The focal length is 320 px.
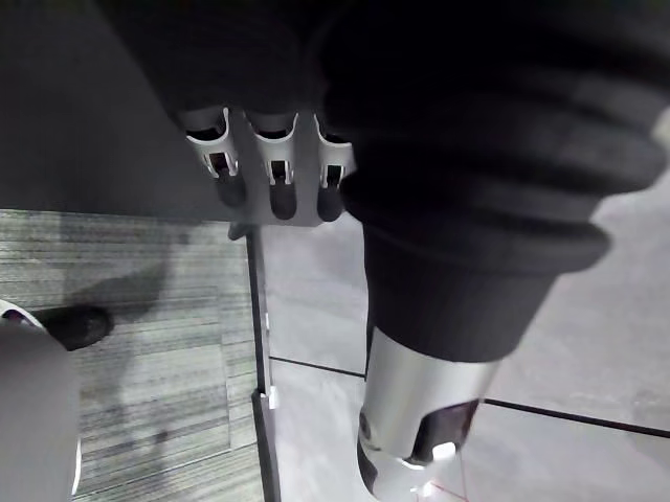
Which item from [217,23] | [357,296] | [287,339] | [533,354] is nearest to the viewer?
[217,23]

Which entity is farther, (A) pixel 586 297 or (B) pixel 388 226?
(A) pixel 586 297

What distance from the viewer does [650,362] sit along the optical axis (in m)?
0.208

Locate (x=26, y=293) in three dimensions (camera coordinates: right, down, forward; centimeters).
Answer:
(-49.9, 5.2, 49.3)

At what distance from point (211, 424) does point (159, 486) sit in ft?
0.429

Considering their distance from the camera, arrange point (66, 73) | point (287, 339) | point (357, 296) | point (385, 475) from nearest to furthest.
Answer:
point (385, 475), point (66, 73), point (357, 296), point (287, 339)

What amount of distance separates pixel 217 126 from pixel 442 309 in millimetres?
96

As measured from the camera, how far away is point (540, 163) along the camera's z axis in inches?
1.95

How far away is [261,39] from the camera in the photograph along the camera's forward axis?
6.2cm

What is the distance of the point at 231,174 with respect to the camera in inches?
5.77

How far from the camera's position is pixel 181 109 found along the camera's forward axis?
0.082 meters

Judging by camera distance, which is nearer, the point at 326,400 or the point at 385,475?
the point at 385,475

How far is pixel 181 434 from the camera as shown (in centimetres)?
62.2

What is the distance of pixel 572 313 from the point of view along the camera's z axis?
0.242 m

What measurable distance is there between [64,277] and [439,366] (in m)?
0.660

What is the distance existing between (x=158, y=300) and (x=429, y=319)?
0.669m

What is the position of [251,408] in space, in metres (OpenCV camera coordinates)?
(-0.206, 0.331, 0.707)

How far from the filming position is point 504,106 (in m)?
0.049

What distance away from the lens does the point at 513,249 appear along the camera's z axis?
0.057 metres

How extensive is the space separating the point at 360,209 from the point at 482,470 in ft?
1.161

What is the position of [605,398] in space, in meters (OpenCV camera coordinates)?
(0.189, 0.100, 0.228)

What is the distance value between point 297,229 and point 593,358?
50.0 cm
